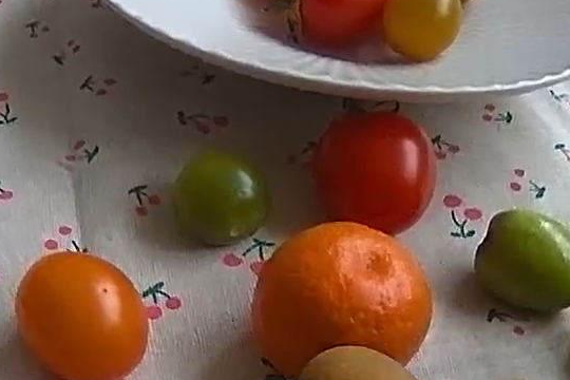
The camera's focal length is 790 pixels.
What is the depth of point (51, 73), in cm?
27.2
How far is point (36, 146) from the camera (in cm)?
24.1
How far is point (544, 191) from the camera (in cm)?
26.3
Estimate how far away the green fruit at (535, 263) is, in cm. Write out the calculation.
True size ~ 2.8 cm
Opposite edges: (513, 307), (557, 220)
Size in pixels = sqrt((557 - 513)**2 + (307 - 220)**2) = 97 px
Distance from the camera = focal length * true size / size in pixels = 790 * 2.8 / 97 = 22.8 cm
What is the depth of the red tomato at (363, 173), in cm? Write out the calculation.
True size ~ 3.5 cm
Opposite edges: (314, 173), (435, 173)
Size in pixels = 435 - 314 = 121 px
Distance from the camera = focal length * true size / size in pixels = 790 * 3.5 / 121 = 22.9 cm
